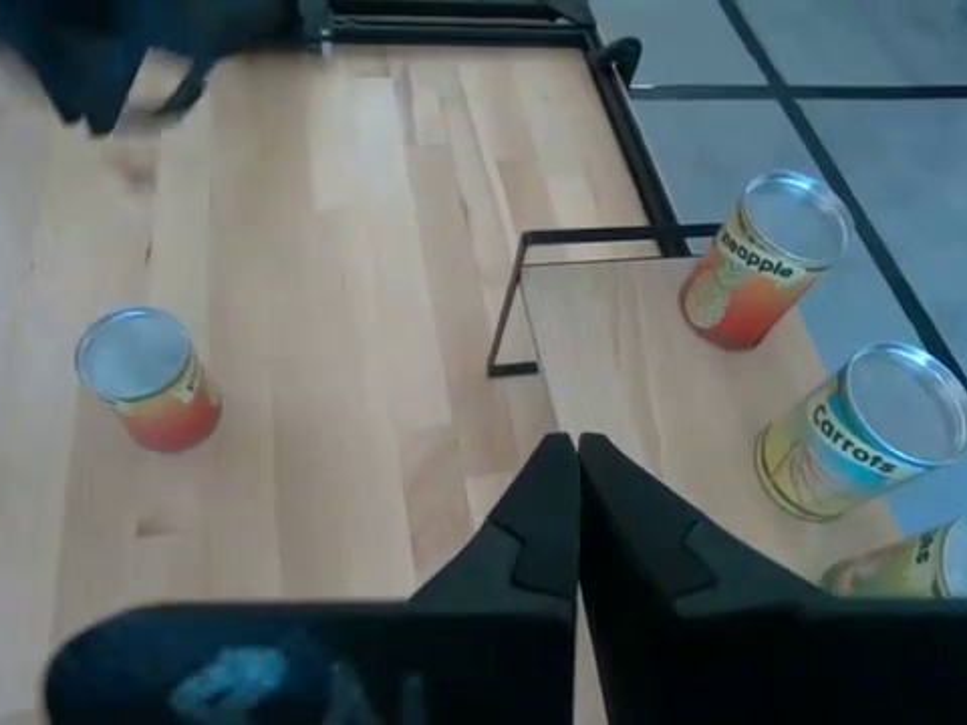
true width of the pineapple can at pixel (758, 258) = 0.06 metres
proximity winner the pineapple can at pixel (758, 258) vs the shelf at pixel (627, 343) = the pineapple can
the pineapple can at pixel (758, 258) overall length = 0.12 metres
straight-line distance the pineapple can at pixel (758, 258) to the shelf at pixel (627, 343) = 0.10 metres
